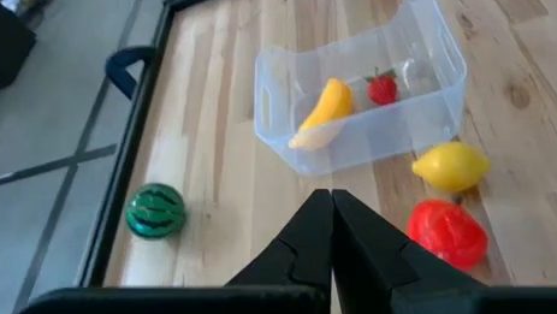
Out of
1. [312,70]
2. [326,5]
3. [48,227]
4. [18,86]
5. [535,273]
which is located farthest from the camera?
[18,86]

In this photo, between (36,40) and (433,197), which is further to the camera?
(36,40)

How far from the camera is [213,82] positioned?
577 millimetres

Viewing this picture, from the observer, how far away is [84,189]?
6.849ft

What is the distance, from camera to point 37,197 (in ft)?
7.260

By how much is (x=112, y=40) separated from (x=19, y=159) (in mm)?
1056

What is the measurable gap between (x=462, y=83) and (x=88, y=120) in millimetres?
2522

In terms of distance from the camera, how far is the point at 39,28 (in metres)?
3.680

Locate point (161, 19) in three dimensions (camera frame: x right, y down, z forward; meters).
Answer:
(-0.216, -0.256, 0.728)

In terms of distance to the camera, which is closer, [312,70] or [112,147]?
[312,70]

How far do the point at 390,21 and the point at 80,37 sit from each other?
10.895 feet

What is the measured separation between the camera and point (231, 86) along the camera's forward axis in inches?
21.90

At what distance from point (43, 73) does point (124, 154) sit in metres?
3.068

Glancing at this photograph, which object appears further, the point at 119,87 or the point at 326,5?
the point at 119,87

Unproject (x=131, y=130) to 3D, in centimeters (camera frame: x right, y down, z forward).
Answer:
(-21.0, -3.9, 57.2)

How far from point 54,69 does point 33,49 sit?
2.002 ft

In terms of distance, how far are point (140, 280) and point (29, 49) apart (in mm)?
3701

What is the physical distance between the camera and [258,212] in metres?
0.419

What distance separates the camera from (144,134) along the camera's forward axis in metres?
0.575

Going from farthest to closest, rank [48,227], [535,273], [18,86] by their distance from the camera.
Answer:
[18,86]
[48,227]
[535,273]

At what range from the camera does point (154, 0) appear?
10.017 feet

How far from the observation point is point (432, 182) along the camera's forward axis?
12.98 inches

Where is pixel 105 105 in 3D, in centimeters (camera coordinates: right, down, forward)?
(-107.4, -32.4, 247.3)
